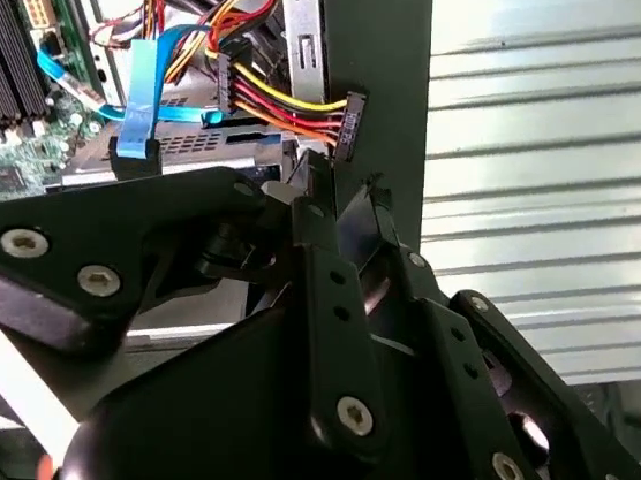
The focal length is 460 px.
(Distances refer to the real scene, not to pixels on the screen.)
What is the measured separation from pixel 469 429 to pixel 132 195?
0.243 ft

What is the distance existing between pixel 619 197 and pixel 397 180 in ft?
1.01

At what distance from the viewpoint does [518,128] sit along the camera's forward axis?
0.36 metres

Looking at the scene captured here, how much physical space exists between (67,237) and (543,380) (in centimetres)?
10.0

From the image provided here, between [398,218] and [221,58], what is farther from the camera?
[398,218]

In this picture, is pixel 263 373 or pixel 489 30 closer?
pixel 263 373

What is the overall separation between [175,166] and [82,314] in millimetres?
148

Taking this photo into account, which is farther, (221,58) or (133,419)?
(221,58)

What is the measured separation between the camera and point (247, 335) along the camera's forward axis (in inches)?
3.12

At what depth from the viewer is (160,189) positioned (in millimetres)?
95

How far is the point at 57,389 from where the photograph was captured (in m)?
0.06

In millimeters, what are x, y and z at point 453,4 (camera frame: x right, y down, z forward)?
(89, -159, 305)

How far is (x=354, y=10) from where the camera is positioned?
5.88 inches

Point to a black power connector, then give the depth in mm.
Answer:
(351, 119), 154 mm

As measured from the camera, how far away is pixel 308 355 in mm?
73

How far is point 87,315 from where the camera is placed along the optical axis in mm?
63

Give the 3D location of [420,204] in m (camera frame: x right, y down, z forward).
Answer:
(0.041, -0.015, 0.190)

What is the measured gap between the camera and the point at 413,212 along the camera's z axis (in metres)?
0.19
